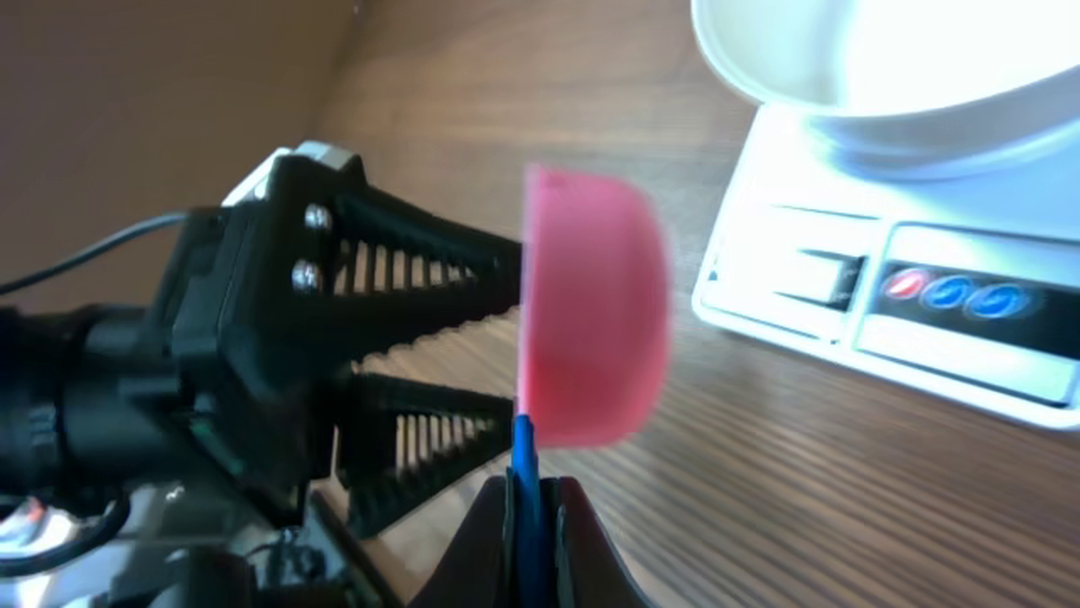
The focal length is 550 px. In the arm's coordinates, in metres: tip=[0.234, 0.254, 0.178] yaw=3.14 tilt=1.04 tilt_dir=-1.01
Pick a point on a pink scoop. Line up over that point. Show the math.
Pink scoop: pixel (591, 331)
Going straight down, the gripper lands at: (846, 516)
Gap right in the image ≈ 0.003 m
Gap up in the image ≈ 0.035 m
Image right, in the arm's axes = (cos(yaw), sin(yaw)) = (cos(3.14), sin(3.14)) = (-1.000, 0.002)
Image up, in the arm's axes = (-sin(yaw), cos(yaw)) = (-0.002, -1.000)
Move = gap right × image right + gap up × image up = 0.003 × (-1.000, 0.002) + 0.035 × (-0.002, -1.000) = (-0.003, -0.035) m
Goal = tip + move = (0.234, 0.254) + (-0.003, -0.035) = (0.231, 0.219) m
Length of the move = √((-0.003)² + (-0.035)²) = 0.035 m
Lined up already (within 0.02 m)? 0.035 ≥ 0.02, so no
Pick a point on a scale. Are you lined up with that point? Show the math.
Scale: pixel (905, 279)
Going straight down, the gripper lands at: (846, 516)
Gap right in the image ≈ 0.043 m
Gap up in the image ≈ 0.087 m
Image right, in the arm's axes = (cos(yaw), sin(yaw)) = (cos(3.14), sin(3.14)) = (-1.000, 0.002)
Image up, in the arm's axes = (-sin(yaw), cos(yaw)) = (-0.002, -1.000)
Move = gap right × image right + gap up × image up = 0.043 × (-1.000, 0.002) + 0.087 × (-0.002, -1.000) = (-0.043, -0.087) m
Goal = tip + move = (0.234, 0.254) + (-0.043, -0.087) = (0.191, 0.167) m
Length of the move = √((-0.043)² + (-0.087)²) = 0.097 m
Lined up (within 0.02 m)? 0.097 ≥ 0.02, so no
